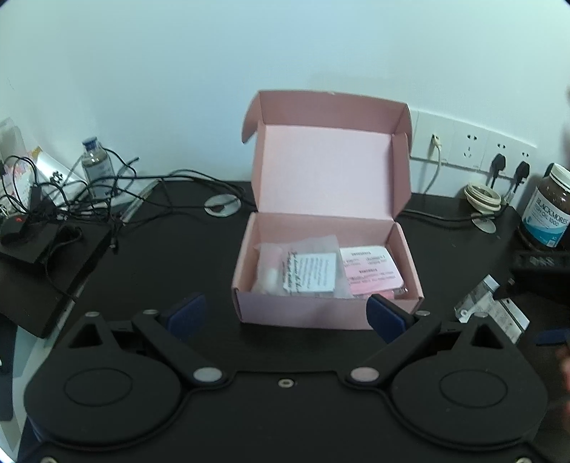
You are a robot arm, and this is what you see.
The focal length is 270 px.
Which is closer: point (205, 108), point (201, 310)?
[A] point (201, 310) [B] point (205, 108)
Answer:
[A] point (201, 310)
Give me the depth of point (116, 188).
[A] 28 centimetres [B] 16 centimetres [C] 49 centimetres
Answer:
[C] 49 centimetres
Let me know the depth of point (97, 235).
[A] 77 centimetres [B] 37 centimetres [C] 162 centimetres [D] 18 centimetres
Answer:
[B] 37 centimetres
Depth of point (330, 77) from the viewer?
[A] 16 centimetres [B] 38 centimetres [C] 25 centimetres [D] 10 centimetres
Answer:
[B] 38 centimetres
